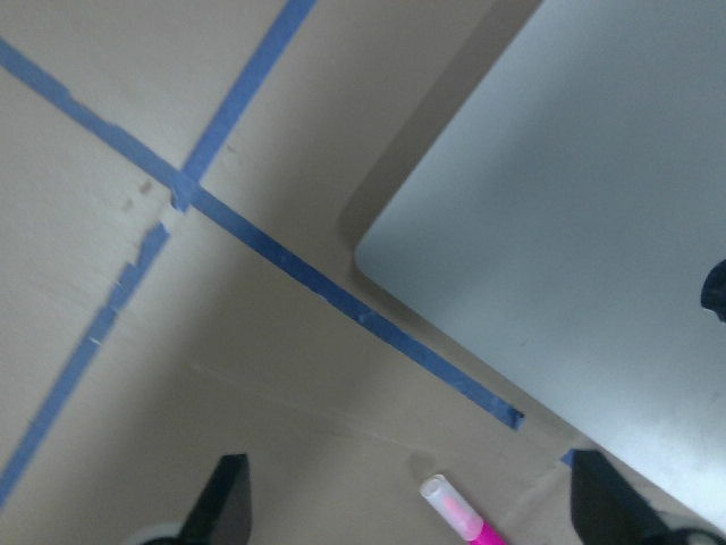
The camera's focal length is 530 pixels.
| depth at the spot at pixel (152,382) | 27.4 cm |
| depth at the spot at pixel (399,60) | 23.6 cm |
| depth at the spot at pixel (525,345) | 26.1 cm |
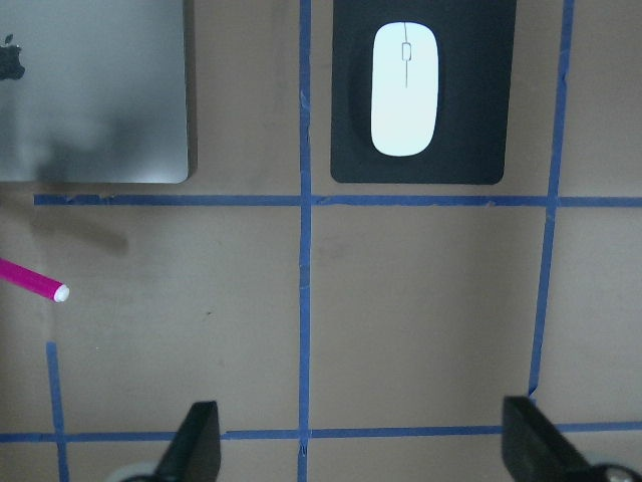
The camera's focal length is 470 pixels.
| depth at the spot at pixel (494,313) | 47.0 cm |
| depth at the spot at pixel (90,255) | 43.9 cm |
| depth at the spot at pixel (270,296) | 45.5 cm |
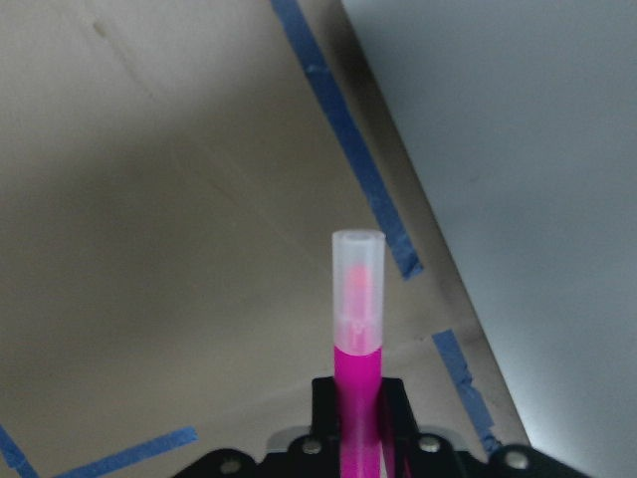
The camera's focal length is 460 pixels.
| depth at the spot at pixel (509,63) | 17.9 cm |
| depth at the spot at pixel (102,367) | 23.5 cm |
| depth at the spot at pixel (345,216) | 20.7 cm |
